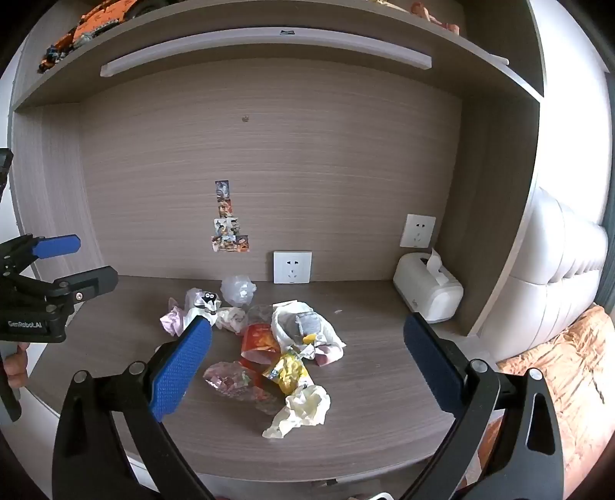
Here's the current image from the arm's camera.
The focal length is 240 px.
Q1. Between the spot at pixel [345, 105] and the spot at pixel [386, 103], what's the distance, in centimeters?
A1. Straight line: 8.6 cm.

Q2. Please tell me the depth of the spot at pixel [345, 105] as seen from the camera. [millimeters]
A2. Looks like 385 mm.

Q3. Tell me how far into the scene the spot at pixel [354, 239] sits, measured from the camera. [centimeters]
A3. Its depth is about 52.5 cm.

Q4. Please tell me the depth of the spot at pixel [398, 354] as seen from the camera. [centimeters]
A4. About 38.1 cm.

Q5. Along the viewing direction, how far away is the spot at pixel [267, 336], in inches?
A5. The camera is 14.0 in from the spot at pixel [267, 336].

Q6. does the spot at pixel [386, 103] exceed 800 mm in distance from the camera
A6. nope

